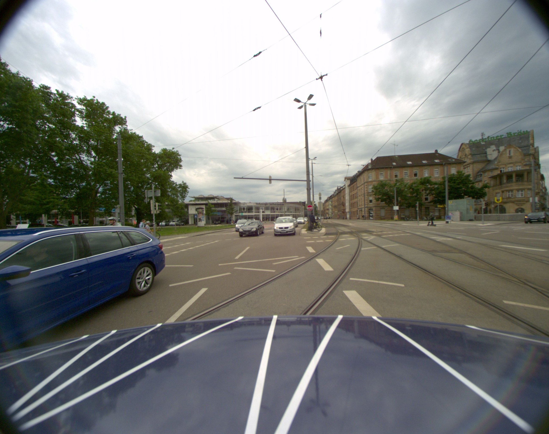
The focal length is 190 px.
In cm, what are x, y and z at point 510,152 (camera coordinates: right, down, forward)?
(6630, -1881, 5442)

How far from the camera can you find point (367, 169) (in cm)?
5764

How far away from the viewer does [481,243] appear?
10.5 m

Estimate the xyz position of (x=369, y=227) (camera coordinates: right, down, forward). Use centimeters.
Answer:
(1345, 112, 2747)

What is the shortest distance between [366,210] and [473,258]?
182 ft

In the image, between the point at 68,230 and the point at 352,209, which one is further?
the point at 352,209

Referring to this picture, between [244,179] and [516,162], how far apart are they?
257 ft

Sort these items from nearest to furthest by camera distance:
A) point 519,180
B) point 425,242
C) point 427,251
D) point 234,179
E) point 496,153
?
1. point 427,251
2. point 425,242
3. point 234,179
4. point 519,180
5. point 496,153

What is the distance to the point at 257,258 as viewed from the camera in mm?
7849

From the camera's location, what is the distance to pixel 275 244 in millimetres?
11793

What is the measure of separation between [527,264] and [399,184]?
1966 inches

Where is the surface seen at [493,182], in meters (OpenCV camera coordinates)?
(63.64, -10.77, 56.24)

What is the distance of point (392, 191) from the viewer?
4595cm

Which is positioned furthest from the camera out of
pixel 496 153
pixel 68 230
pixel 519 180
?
pixel 496 153

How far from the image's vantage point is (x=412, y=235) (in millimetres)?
15354

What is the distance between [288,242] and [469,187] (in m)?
55.1

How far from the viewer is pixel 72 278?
8.86 feet

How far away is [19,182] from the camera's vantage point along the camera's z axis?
26576mm

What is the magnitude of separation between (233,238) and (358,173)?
63.3 metres

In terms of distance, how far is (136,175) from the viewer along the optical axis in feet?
93.3

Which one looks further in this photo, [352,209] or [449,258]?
[352,209]

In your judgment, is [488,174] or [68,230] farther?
[488,174]

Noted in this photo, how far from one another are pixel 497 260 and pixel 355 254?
181 inches
